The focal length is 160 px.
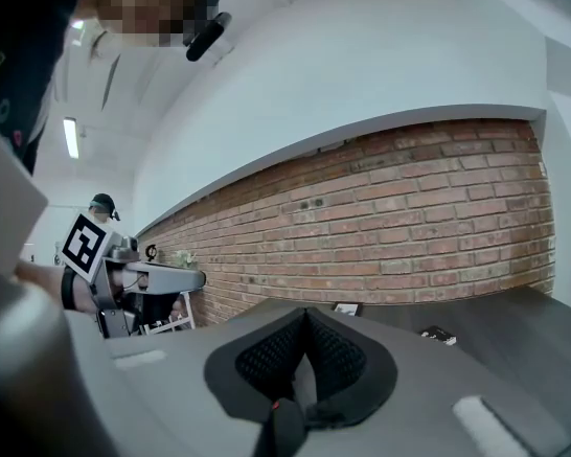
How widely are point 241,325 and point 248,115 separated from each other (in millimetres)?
901

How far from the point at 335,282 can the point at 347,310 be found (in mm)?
125

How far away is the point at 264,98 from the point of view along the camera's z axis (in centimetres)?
65.0

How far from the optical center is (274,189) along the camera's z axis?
773 millimetres

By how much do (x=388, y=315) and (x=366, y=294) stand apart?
125 mm

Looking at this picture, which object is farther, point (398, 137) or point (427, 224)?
point (398, 137)

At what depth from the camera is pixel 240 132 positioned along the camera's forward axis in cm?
73.6

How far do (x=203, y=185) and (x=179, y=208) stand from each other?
1.864 feet

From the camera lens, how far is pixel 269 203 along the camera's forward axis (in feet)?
2.596

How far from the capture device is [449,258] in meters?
0.363

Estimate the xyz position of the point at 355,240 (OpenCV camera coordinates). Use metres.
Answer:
(0.262, 0.044, 0.559)

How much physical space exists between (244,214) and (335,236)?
1.746 feet

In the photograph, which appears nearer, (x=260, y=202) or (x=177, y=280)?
(x=177, y=280)

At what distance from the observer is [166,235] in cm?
169.2

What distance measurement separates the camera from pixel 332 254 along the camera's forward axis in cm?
61.0

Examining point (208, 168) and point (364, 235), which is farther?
point (208, 168)

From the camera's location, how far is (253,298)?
0.858 metres

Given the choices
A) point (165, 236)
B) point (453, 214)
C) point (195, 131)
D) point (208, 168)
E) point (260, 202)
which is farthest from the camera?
point (165, 236)

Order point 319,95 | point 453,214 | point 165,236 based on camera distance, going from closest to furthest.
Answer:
point 453,214 → point 319,95 → point 165,236

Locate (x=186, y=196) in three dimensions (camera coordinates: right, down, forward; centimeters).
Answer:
(-71.8, -23.3, 106.1)

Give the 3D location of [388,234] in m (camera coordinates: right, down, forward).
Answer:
(0.365, 0.022, 0.490)

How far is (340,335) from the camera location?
0.067 m

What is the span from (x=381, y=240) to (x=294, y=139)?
1.631ft
